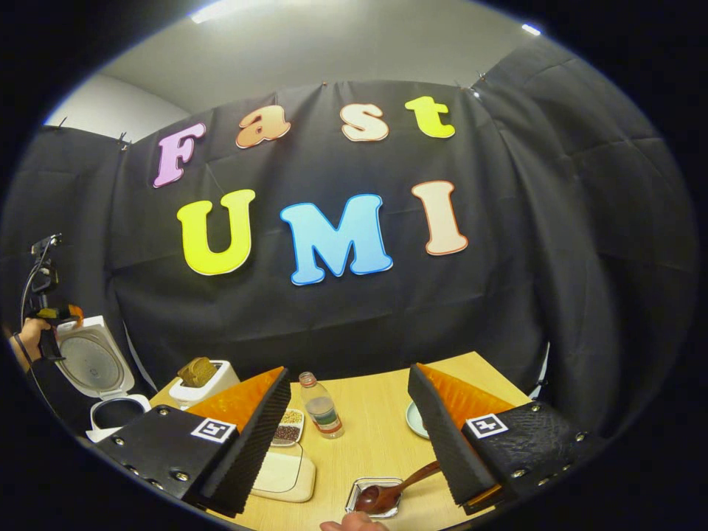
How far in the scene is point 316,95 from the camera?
32.35 inches

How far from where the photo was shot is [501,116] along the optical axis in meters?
0.779

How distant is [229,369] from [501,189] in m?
1.240

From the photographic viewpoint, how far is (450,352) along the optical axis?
32.20 inches

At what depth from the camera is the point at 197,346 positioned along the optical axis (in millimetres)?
751

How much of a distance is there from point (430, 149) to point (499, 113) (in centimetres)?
53.5

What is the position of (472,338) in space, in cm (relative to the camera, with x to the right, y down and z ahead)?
(47.0, 32.3, 82.0)

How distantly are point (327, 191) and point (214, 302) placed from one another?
63.3cm

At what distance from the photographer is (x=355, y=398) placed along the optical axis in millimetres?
565

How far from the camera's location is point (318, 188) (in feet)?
2.690

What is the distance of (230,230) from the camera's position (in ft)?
2.591

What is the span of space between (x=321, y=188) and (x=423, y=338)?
72.6 cm

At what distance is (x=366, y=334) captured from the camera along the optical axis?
32.07 inches

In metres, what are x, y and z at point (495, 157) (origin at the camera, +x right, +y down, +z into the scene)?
(0.641, -0.552, 0.827)

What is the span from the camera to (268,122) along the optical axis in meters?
0.809

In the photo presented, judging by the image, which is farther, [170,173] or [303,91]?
[303,91]

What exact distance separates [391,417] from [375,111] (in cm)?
126.0

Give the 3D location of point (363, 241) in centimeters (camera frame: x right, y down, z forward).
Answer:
(3.2, -9.3, 81.6)

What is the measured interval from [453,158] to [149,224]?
1.278 metres
